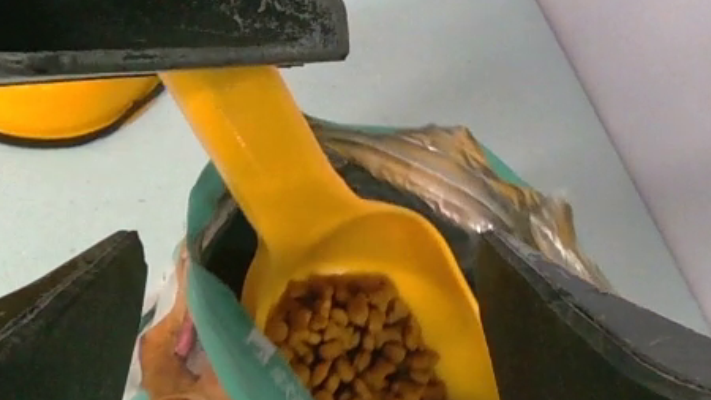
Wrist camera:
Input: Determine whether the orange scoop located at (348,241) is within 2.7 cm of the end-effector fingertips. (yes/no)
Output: Yes.
